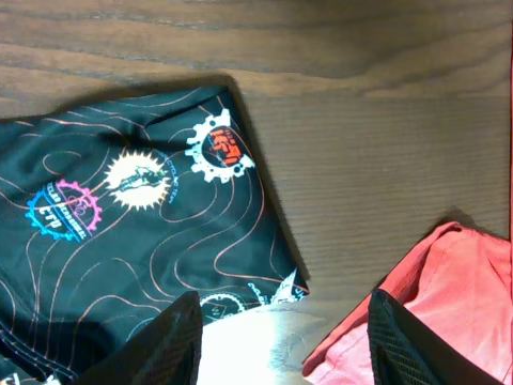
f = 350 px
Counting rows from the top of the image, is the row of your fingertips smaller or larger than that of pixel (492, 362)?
smaller

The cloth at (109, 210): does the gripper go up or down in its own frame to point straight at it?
down

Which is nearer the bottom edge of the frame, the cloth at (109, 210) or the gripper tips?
the gripper tips

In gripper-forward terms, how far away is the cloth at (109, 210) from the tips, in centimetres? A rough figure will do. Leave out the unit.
14

